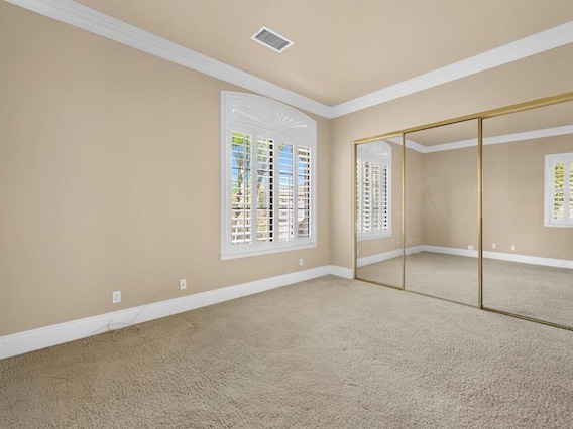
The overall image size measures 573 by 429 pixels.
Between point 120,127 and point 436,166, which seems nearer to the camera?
point 120,127

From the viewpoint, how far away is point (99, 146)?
100 inches

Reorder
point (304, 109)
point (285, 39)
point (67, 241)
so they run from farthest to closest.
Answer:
point (304, 109) > point (285, 39) > point (67, 241)

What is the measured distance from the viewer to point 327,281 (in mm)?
4455

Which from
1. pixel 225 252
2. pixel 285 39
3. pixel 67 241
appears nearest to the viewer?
pixel 67 241

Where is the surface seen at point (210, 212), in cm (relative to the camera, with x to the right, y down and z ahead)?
(-92, -2, 333)

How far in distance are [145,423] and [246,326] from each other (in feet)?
4.34

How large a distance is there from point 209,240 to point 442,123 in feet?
10.8

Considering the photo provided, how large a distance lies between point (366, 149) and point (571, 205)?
2.48 meters

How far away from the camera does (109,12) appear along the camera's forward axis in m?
2.48

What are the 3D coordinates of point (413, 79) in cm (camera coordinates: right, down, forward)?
(169, -182, 374)

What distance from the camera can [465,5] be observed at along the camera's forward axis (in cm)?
241

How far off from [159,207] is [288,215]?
1868 mm

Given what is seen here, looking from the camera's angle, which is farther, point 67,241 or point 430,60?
point 430,60

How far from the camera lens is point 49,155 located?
7.55 ft

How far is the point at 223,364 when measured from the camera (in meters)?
2.11

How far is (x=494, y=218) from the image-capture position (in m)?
3.29

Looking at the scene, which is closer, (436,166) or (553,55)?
(553,55)

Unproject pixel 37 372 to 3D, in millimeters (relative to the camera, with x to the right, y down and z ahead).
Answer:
(-1790, 1137, 1965)

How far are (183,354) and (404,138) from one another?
3788 millimetres

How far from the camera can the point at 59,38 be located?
235 centimetres

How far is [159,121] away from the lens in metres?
2.92

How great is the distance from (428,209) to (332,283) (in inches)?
69.5
